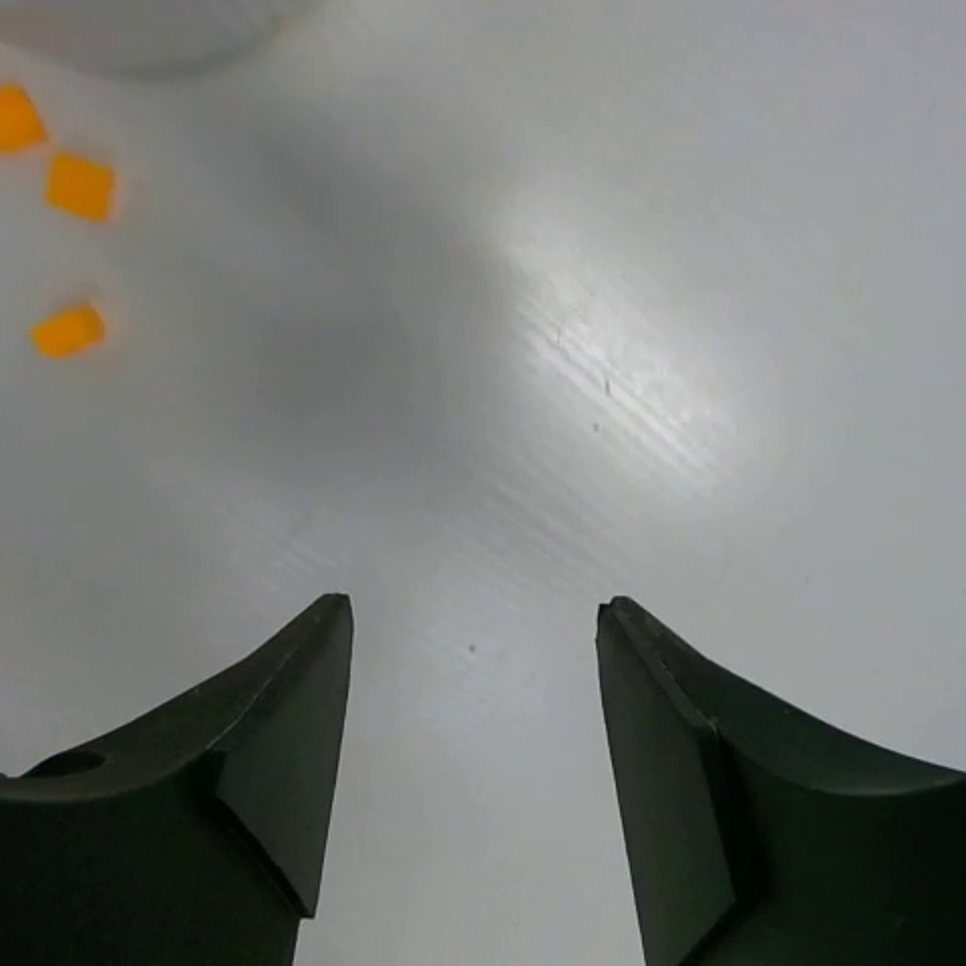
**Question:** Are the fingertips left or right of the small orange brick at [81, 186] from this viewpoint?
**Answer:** right

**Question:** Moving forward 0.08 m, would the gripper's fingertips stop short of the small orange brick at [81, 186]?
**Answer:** yes

